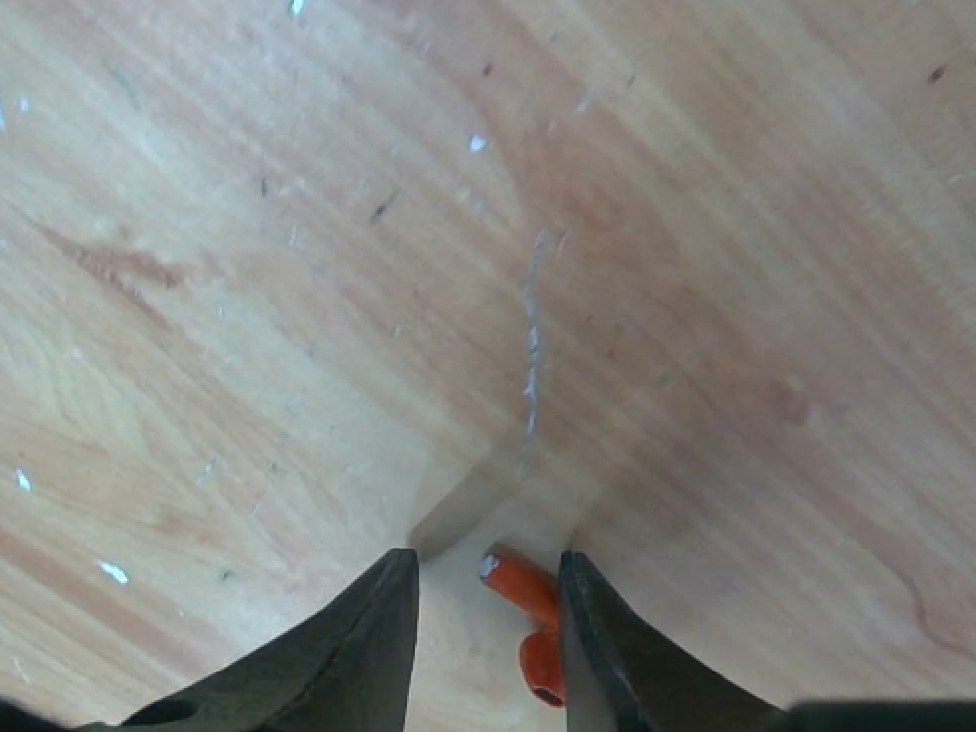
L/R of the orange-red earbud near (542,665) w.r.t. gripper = Right
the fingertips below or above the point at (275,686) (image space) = Above
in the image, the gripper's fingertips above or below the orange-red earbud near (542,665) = Above
